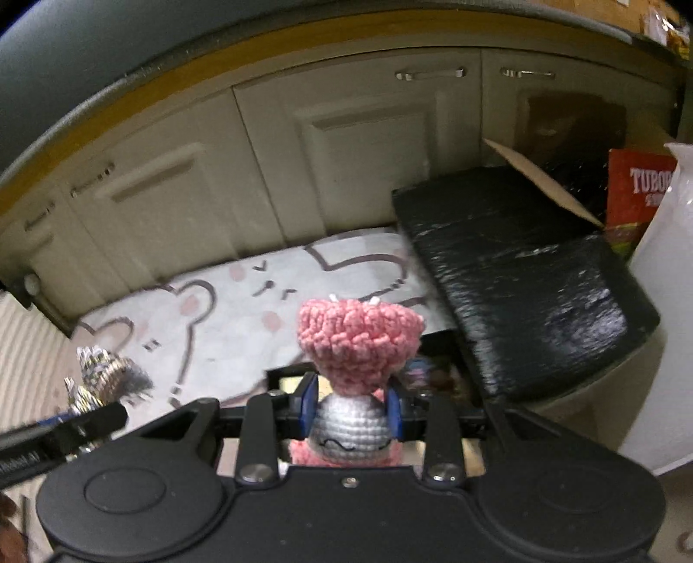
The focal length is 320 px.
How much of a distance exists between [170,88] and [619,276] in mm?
591

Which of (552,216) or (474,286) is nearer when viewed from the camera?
(474,286)

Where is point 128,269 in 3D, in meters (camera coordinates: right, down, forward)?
(-0.434, -0.061, 0.514)

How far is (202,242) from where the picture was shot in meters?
0.512

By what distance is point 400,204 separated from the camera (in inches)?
17.88

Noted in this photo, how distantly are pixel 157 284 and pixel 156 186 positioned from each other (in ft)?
0.692

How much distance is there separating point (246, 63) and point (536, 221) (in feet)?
1.371

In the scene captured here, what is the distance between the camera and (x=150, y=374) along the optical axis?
41.3 cm

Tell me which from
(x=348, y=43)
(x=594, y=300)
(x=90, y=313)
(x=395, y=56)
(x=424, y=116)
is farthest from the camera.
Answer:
(x=90, y=313)

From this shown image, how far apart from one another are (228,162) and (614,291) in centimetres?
53.3

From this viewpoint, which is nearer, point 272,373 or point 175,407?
point 272,373

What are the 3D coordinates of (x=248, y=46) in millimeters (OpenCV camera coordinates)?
(-122, -298, 275)

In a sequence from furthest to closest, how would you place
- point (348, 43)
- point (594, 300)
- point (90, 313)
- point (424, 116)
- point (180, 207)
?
point (90, 313) > point (180, 207) > point (424, 116) > point (348, 43) > point (594, 300)

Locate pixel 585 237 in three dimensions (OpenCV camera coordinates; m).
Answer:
(0.297, -0.082, 0.329)

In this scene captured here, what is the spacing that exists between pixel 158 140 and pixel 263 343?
33.3 cm

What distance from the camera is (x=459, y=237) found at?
0.378m

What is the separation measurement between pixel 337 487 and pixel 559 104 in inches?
24.20

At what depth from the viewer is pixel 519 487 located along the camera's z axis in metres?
0.047

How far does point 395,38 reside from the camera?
0.305 metres

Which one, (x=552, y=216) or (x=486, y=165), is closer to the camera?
(x=552, y=216)

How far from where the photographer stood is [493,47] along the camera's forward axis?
32.4 cm

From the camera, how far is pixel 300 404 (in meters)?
0.102

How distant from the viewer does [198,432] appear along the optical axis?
0.069 meters
